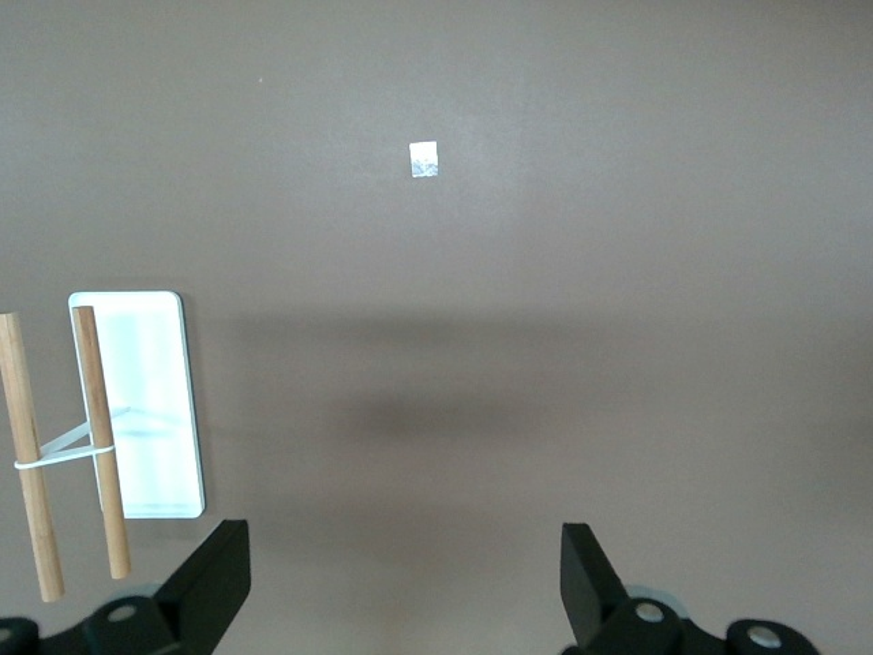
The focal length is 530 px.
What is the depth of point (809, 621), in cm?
58.3
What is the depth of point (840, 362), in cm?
52.3
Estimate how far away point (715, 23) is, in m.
0.46
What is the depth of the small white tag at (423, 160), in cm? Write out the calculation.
Real size ≈ 3.1 cm
Endpoints: (422, 143), (425, 177)
Size in the image = sqrt((425 - 422)^2 + (177 - 143)^2) = 34 px
Depth = focal length * real size / size in the image = 530 * 3.1 / 34 = 48.3 cm
